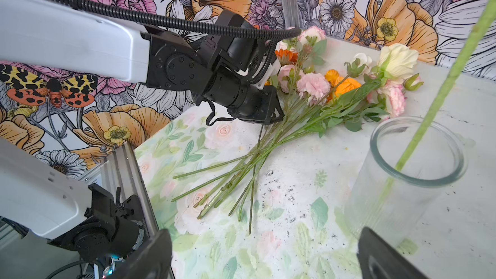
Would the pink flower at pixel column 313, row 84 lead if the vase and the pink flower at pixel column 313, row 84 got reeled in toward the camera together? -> No
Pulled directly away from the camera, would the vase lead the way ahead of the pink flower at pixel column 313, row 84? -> No
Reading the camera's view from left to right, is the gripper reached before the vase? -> Yes
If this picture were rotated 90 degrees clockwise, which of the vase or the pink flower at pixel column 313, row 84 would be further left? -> The vase
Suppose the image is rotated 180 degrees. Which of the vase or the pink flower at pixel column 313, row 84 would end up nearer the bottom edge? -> The pink flower
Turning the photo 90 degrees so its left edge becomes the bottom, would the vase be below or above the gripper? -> Above
